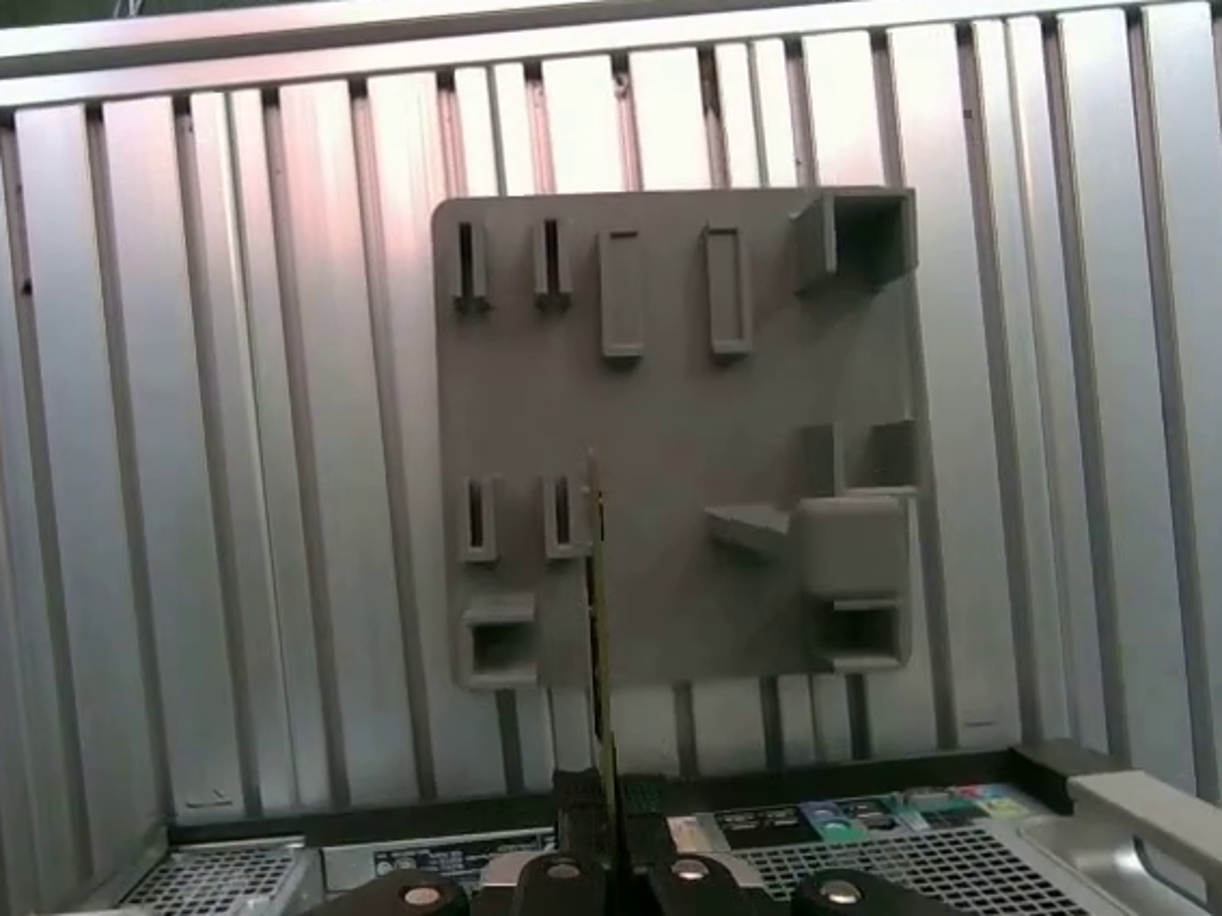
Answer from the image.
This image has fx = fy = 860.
Not the length, the width: how wide is the grey holder tray at <710, 341>?
A) 13 cm
B) 20 cm
C) 8 cm
B
What distance is the grey holder tray at <710, 341> from the camera at?
A) 37 cm
B) 54 cm
C) 26 cm
A
